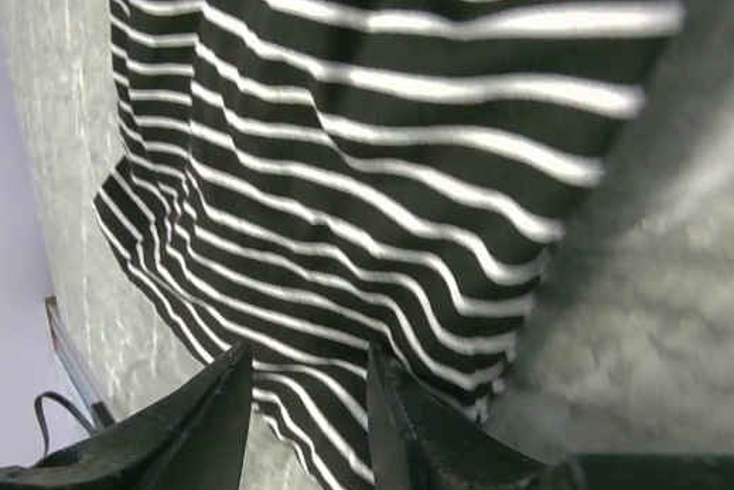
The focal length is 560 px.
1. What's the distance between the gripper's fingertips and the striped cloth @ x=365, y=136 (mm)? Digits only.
61
